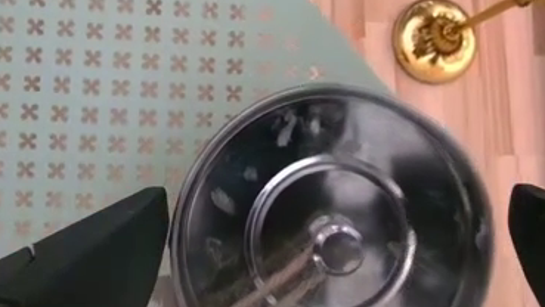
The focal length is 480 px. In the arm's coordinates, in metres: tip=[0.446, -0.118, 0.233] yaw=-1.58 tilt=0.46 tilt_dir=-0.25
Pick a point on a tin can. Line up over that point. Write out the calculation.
Tin can: pixel (330, 253)
Where the gripper would land: (343, 207)
Error right in the image ~ -0.004 m
Error up in the image ~ -0.009 m
Image right, in the arm's axes = (cos(yaw), sin(yaw)) = (cos(-1.58), sin(-1.58)) = (-0.009, -1.000)
Image up, in the arm's axes = (-sin(yaw), cos(yaw)) = (1.000, -0.009)
Move = error right * image right + error up * image up = -0.004 * (-0.009, -1.000) + (-0.009) * (1.000, -0.009) = (-0.009, 0.004) m
Goal = tip + move = (0.446, -0.118) + (-0.009, 0.004) = (0.437, -0.114) m
Distance to move = sqrt((-0.009)**2 + 0.004**2) = 0.010 m
Lined up before moving (within 0.02 m)? 0.010 < 0.02, so yes
